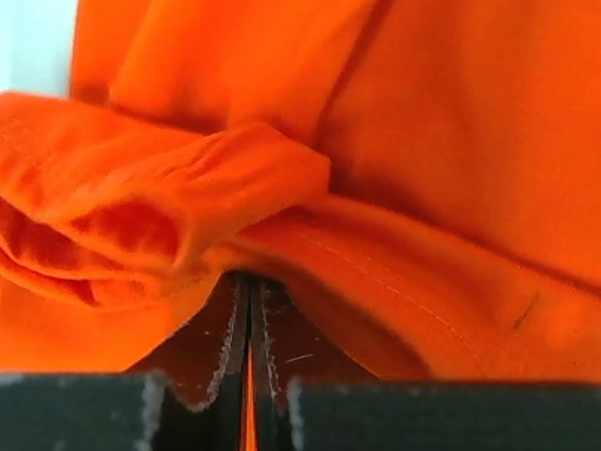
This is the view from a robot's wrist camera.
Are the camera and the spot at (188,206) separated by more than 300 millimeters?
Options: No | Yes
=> No
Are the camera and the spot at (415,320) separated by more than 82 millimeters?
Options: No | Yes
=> Yes
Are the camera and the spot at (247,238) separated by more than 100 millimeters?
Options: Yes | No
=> Yes
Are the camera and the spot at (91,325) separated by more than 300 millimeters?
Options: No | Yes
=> No
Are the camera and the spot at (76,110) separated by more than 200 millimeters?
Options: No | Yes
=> No
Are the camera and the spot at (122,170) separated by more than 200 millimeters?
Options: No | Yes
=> No
